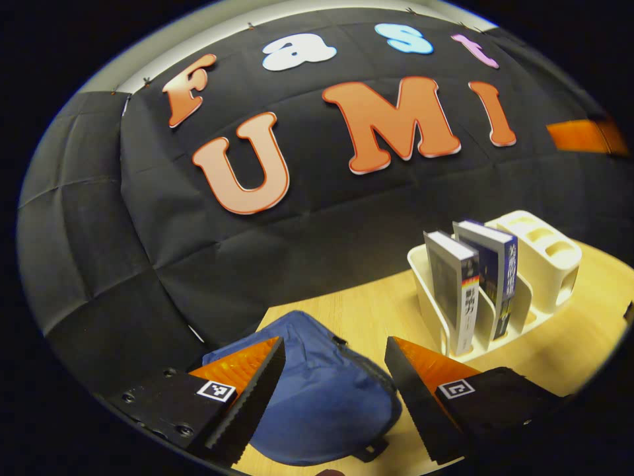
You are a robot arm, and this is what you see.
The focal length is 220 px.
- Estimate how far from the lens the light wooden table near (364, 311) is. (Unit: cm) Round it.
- 56 cm from the camera.
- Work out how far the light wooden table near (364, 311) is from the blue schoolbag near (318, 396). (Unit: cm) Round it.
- 33 cm
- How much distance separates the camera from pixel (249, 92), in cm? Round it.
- Close to 47 cm.
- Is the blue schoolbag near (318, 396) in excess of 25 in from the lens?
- No.
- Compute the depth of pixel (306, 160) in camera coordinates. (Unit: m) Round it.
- Around 0.55 m.
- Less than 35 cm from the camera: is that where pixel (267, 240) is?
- No.
